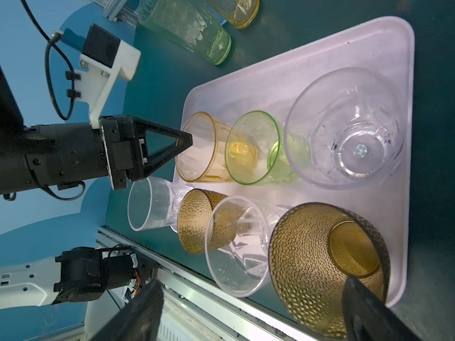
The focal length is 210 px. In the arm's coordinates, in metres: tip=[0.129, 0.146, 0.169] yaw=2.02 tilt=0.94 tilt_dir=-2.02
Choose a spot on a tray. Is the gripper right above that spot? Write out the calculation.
Tray: pixel (377, 44)
Where the gripper would land: (346, 250)
Offset right in the image ≈ 0.051 m
Offset up in the image ≈ 0.200 m
Image right, in the arm's axes = (cos(yaw), sin(yaw)) = (cos(2.02), sin(2.02)) = (-0.434, 0.901)
Image up, in the arm's axes = (-sin(yaw), cos(yaw)) = (-0.901, -0.434)
Move = offset right × image right + offset up × image up = 0.051 × (-0.434, 0.901) + 0.200 × (-0.901, -0.434) = (-0.202, -0.041) m
Target = tip + move = (0.129, 0.146) + (-0.202, -0.041) = (-0.073, 0.105) m
Length of the move = √((-0.202)² + (-0.041)²) = 0.206 m
Lined up (within 0.02 m)? 0.206 ≥ 0.02, so no
